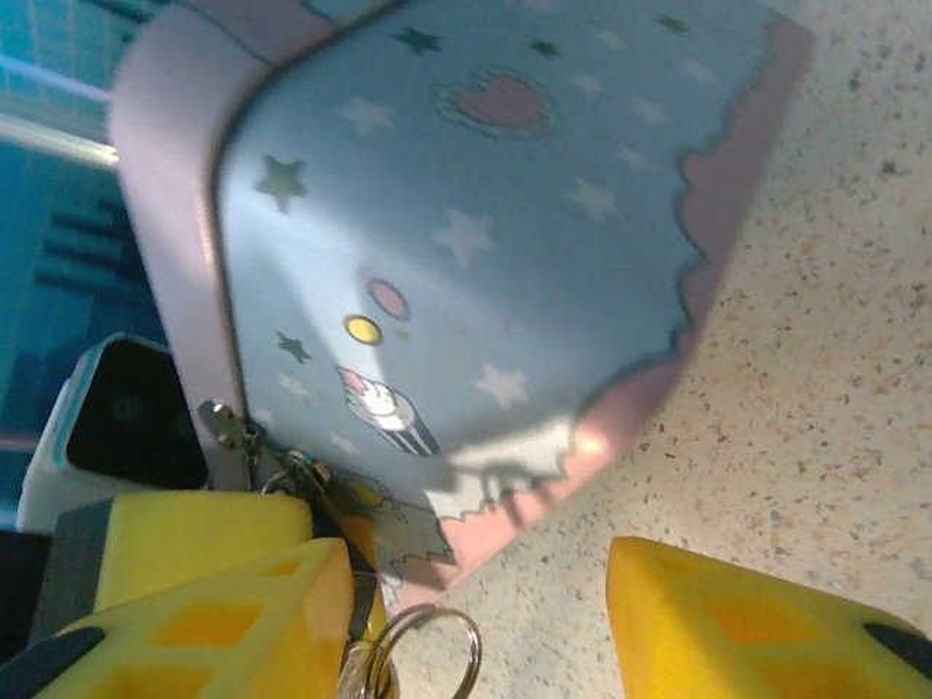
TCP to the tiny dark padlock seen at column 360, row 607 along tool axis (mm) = 5
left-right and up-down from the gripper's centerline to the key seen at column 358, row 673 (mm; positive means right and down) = -23, +35
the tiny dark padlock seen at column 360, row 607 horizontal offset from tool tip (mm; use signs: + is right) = -21
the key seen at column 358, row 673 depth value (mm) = 113
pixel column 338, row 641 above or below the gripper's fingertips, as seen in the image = below
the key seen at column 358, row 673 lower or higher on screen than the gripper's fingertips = lower
